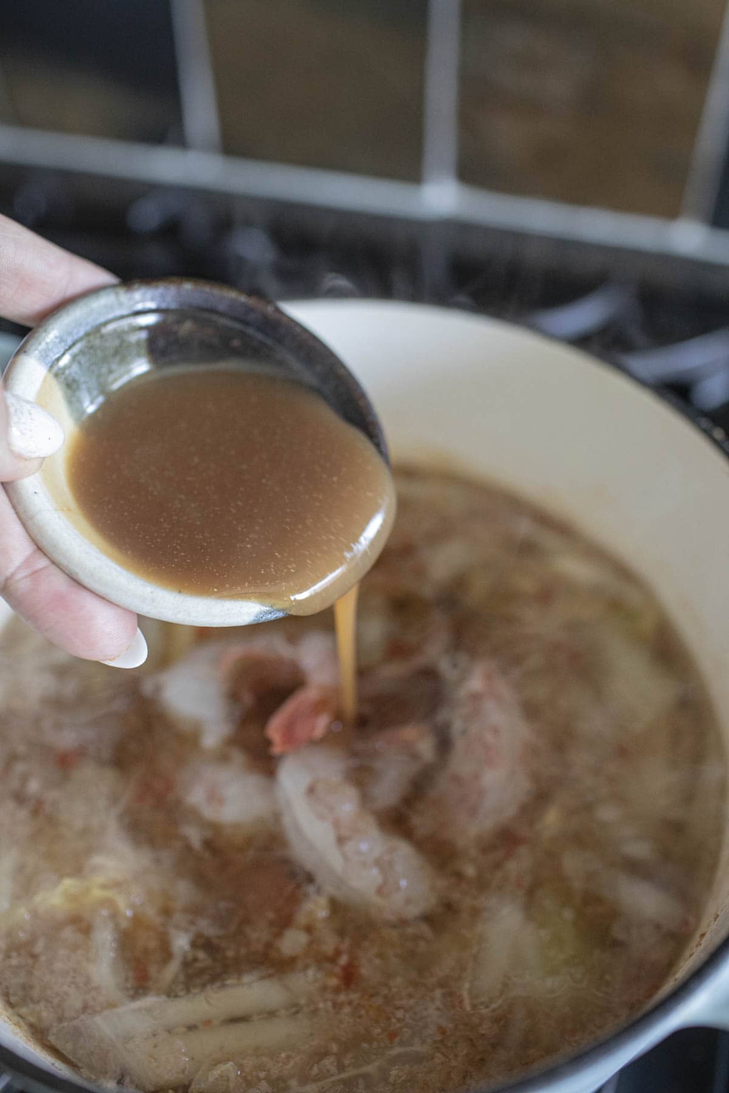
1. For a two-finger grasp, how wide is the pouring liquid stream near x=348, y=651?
0.005 m wide.
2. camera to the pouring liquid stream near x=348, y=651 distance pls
About 0.384 m from the camera.
